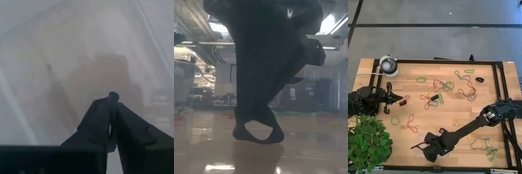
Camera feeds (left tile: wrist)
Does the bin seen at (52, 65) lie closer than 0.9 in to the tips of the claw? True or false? False
